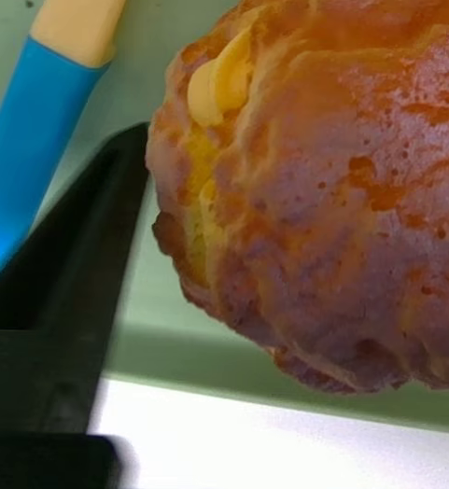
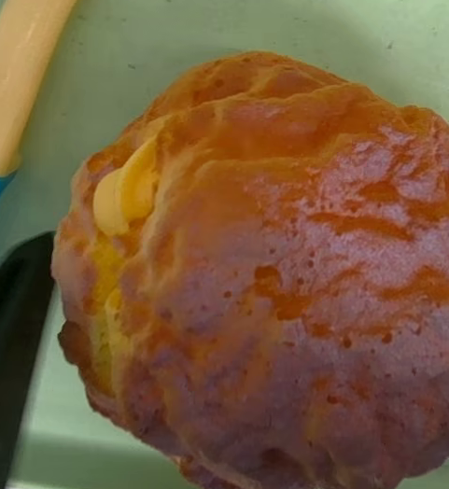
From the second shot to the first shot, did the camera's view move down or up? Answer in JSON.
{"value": "down"}

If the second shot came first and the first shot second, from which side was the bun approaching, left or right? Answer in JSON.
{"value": "left"}

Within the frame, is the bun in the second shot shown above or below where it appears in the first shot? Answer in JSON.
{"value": "below"}

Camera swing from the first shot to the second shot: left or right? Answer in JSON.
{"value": "right"}

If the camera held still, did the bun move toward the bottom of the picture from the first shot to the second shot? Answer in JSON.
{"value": "yes"}

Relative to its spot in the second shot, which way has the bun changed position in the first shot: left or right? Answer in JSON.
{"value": "right"}

